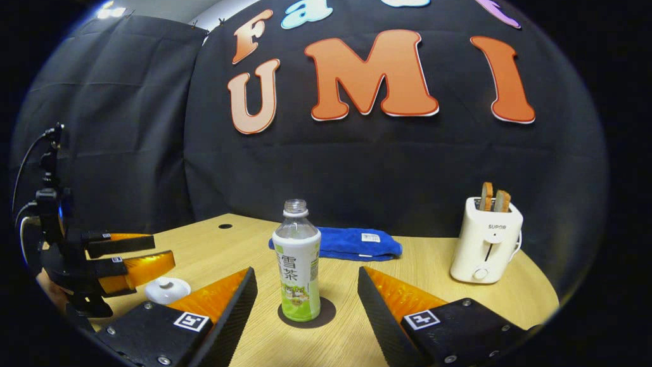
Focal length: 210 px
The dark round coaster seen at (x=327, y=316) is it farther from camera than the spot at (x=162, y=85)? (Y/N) N.
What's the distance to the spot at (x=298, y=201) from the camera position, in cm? It's roughly 20.2 cm from the lens.
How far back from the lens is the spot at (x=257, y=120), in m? 0.592 m from the camera.
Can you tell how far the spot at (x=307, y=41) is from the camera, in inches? 18.6 in or so.
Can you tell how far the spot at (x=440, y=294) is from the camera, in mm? Roughly 241 mm from the viewpoint.
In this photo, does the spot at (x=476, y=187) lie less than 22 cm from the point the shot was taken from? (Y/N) N.
